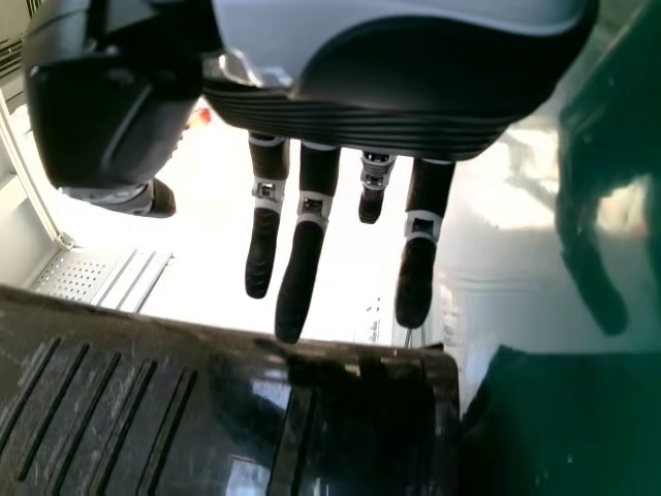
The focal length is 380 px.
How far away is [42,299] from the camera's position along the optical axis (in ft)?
0.500

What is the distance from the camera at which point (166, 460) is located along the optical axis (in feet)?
0.321

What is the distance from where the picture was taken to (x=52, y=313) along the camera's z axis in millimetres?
144

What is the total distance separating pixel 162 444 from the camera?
0.335 ft

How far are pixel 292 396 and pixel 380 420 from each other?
30mm

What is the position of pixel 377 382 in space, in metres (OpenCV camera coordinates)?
(0.011, 0.054, 0.122)

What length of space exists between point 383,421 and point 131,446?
0.085m

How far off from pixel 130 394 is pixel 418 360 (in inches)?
4.16

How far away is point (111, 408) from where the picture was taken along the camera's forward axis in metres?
0.110

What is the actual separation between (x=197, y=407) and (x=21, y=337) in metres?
0.102

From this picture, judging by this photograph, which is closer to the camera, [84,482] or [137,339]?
[84,482]

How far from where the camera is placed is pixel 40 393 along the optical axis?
0.110 m

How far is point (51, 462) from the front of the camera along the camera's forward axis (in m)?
0.090

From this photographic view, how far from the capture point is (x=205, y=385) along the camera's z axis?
12.1 centimetres

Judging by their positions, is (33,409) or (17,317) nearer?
(33,409)

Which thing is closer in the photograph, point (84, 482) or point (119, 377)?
point (84, 482)

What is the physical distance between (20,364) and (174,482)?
0.308 ft

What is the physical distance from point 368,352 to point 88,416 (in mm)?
107

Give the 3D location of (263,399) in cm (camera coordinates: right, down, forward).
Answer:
(-2.7, 5.9, 11.7)

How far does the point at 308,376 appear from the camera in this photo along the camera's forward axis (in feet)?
0.409

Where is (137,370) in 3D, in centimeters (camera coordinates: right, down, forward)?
(-7.8, 5.6, 12.4)
